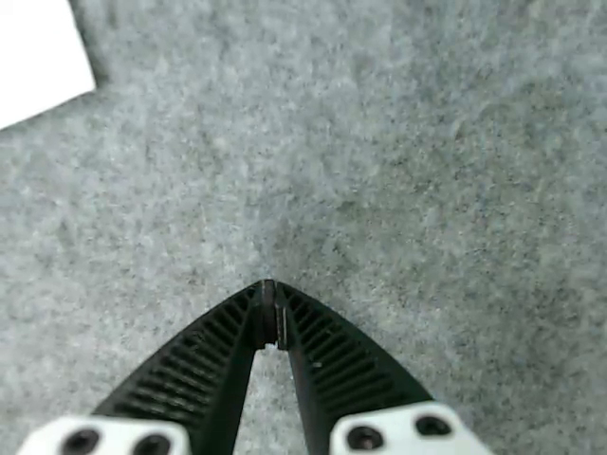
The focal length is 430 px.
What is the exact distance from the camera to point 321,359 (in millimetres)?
94

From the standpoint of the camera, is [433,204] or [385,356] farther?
[433,204]

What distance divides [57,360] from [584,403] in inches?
6.73

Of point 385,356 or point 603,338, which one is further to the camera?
point 603,338

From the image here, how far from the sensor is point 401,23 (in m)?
0.12

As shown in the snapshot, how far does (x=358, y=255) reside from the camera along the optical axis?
0.434ft

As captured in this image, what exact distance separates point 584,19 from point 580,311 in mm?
87

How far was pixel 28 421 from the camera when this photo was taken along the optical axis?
0.14 meters

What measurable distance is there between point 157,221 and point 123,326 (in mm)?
36

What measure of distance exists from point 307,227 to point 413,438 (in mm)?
70

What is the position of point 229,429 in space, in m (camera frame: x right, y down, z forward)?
(-0.013, 0.044, 0.092)

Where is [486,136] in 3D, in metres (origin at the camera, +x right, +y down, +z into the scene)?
(0.057, -0.025, 0.127)

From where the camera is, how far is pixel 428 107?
126 millimetres

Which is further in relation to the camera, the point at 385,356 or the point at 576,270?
the point at 576,270

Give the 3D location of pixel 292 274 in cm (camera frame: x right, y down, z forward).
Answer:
(0.0, 1.6, 13.3)

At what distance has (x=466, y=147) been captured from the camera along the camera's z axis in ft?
0.42

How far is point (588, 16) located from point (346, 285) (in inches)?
4.10

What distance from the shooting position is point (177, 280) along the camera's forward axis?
133mm

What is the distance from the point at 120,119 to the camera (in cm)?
12.6

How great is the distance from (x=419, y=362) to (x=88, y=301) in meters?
0.11

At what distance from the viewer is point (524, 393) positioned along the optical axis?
139 mm
